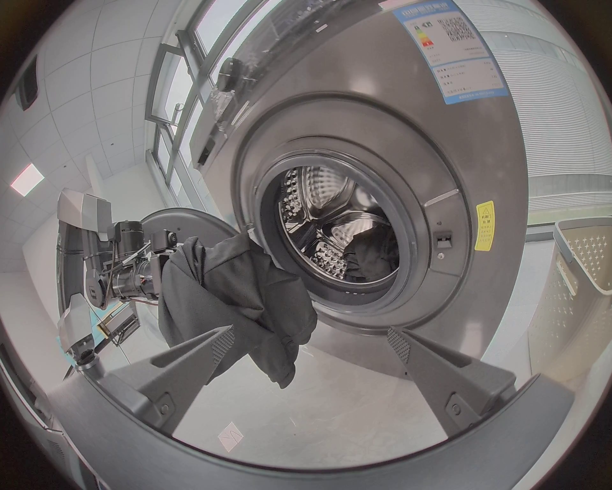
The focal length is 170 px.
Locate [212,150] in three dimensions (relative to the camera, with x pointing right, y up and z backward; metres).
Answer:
(-0.204, 0.204, -0.301)

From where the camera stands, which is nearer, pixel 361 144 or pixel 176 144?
pixel 361 144

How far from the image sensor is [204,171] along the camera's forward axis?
14.55 inches

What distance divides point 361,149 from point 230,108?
0.222 metres

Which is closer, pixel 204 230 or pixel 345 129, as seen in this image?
pixel 345 129

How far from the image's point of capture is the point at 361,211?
0.502 m

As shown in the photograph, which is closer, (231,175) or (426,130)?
(426,130)

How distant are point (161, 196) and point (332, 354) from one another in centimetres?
391.1

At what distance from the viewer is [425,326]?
0.219m

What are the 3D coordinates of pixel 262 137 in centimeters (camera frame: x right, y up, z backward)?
(-6.9, 16.4, -22.4)

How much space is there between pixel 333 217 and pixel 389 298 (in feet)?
1.285

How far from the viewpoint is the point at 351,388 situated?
0.398 m

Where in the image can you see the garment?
(235, 300)

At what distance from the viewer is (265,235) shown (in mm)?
361

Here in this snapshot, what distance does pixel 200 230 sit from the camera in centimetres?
34.2

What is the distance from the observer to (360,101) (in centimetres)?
12.8

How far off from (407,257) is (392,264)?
0.561ft

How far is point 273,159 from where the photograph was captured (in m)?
0.239
